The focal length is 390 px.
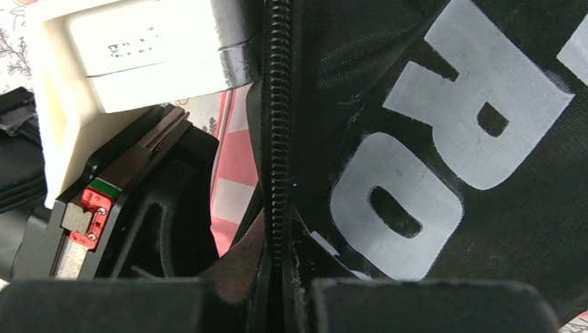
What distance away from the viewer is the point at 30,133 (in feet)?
0.421

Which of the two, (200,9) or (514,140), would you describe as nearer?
(200,9)

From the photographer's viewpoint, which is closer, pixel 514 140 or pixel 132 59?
pixel 132 59

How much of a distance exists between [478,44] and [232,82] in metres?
0.176

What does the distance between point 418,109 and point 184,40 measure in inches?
6.67

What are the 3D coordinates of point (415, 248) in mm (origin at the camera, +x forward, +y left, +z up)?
(232, -71, -48)

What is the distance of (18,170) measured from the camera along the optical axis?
121 mm

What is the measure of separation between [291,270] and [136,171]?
0.184 feet

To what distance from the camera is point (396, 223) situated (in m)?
0.233

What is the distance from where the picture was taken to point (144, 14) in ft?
0.281

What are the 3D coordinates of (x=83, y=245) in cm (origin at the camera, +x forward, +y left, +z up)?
(10.8, 6.0, -2.2)

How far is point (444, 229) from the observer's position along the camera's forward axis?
0.228m

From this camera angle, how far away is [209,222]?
160mm

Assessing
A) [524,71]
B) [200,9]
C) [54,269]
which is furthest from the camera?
[524,71]

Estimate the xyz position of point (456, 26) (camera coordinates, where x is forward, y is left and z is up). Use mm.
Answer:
(216, -90, 78)

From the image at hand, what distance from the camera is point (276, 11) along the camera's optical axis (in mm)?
94

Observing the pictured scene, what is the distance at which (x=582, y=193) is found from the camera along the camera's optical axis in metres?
0.206

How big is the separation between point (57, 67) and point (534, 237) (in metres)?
0.233

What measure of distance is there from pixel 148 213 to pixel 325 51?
0.479 ft

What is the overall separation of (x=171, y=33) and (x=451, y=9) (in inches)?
7.17

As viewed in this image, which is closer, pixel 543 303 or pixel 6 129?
pixel 543 303

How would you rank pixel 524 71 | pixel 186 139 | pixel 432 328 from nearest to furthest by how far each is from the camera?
pixel 432 328
pixel 186 139
pixel 524 71

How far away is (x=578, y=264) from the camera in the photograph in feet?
0.686
